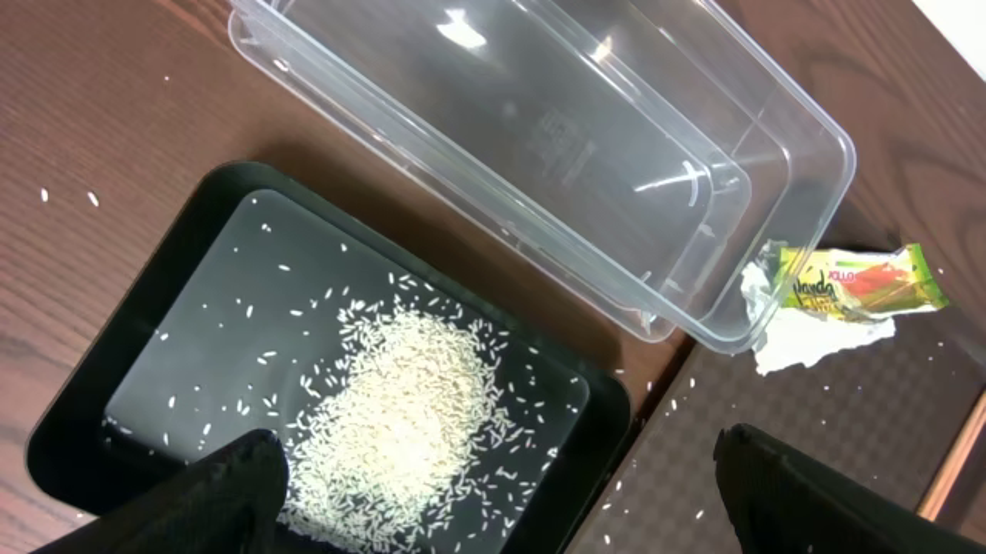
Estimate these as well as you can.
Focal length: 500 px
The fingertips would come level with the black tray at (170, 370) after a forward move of 152 mm.
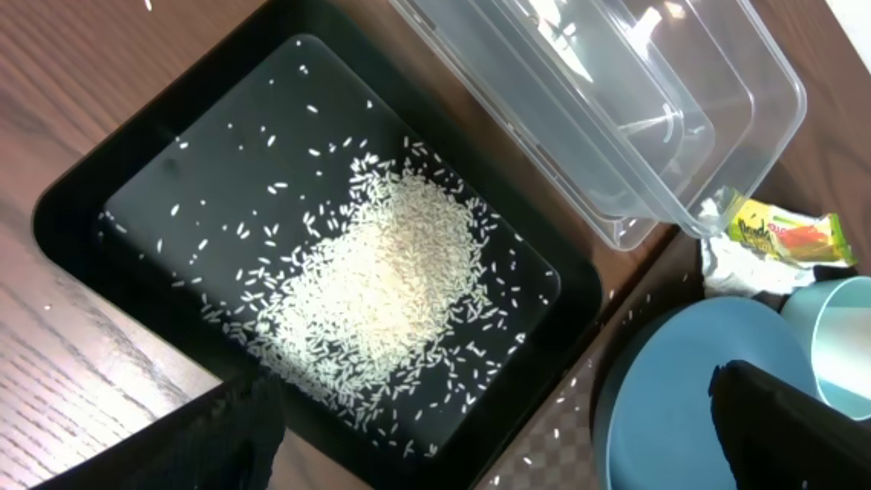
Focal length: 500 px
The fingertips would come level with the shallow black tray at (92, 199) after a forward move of 165 mm.
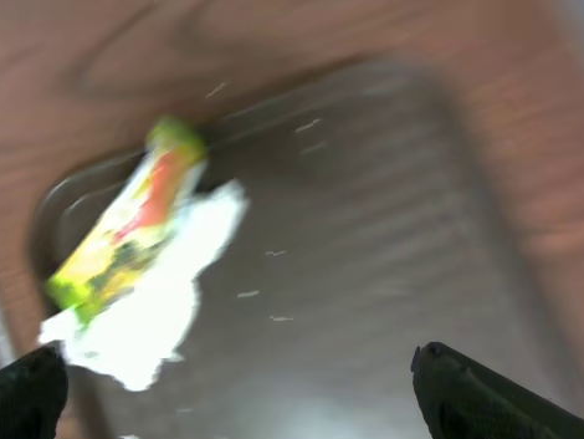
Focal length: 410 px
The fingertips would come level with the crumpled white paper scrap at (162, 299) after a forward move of 129 mm.
